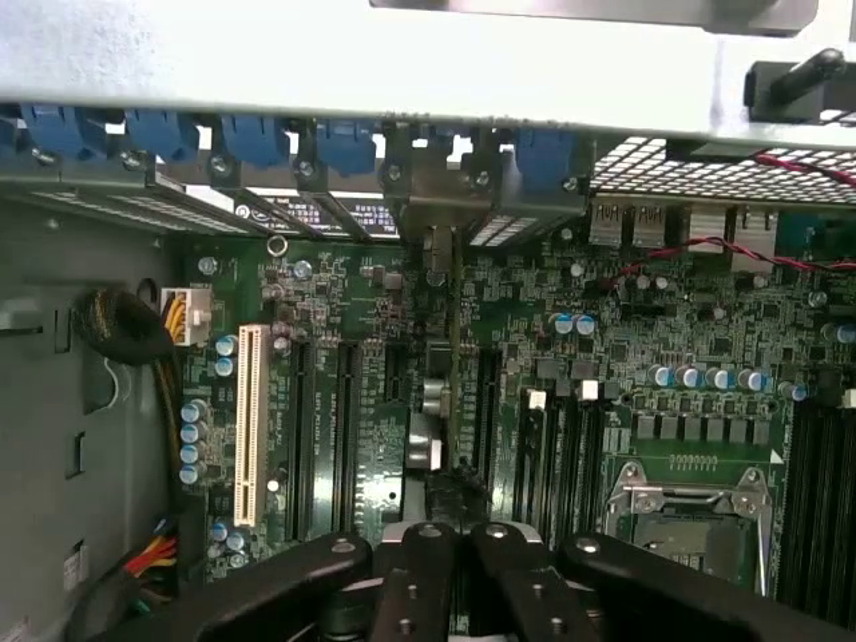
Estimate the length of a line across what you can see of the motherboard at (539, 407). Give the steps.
Real size ≈ 27.2 cm
Edges: (185, 398), (793, 414)
Apparent size = √((793 − 185)² + (414 − 398)²) = 608 px
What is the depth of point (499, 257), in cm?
23.1
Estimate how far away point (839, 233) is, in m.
0.226
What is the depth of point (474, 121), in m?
0.082
